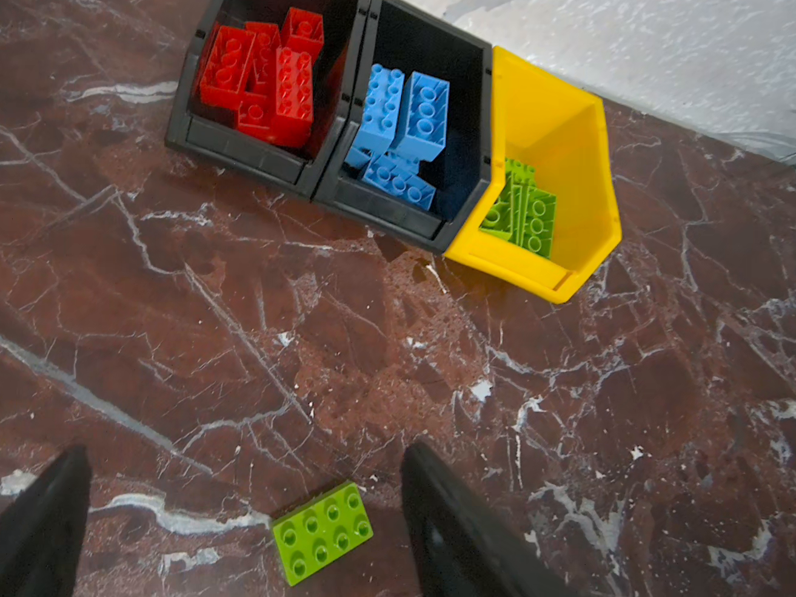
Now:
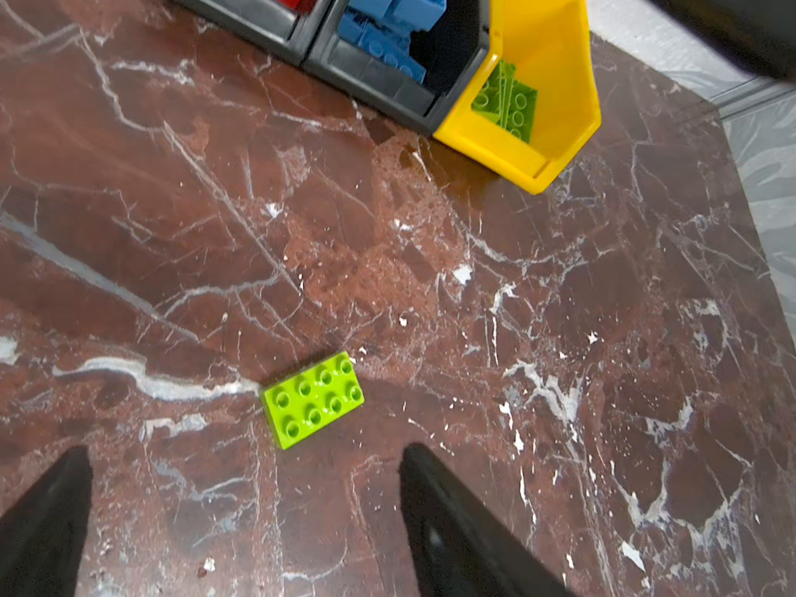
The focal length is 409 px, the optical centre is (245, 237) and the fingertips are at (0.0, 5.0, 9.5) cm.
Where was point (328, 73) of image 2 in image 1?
[335, 207]
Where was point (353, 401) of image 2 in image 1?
[361, 537]
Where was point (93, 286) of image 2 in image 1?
[120, 425]
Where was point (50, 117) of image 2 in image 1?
[89, 272]
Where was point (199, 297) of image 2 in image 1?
[214, 431]
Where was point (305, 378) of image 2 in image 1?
[313, 513]
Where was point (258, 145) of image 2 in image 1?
[271, 276]
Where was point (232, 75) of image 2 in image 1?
[247, 211]
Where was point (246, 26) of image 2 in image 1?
[257, 174]
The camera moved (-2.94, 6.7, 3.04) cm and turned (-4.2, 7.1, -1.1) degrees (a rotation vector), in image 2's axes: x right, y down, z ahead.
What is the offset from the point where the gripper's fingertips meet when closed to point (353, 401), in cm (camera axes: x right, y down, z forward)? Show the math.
Same point in image 1: (361, 537)
Lens distortion: small, but non-square pixels can throw off triangulation
Depth: about 25.2 cm
Right of the camera: about 6.7 cm
Down from the camera: about 9.5 cm
From the fingertips = (right, down, depth) - fingertips = (6.7, 9.5, 25.2) - (0.0, 5.0, 9.5) = (6.7, 4.5, 15.7) cm
Between the fingers? no
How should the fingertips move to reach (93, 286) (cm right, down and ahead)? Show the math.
Same point in image 1: (120, 425)
Lens distortion: small, but non-square pixels can throw off triangulation
Depth: about 22.7 cm
Right of the camera: about -8.5 cm
Down from the camera: about 2.5 cm
From the fingertips = (right, down, depth) - fingertips = (-8.5, 2.5, 22.7) - (0.0, 5.0, 9.5) = (-8.5, -2.5, 13.2) cm
Between the fingers? no
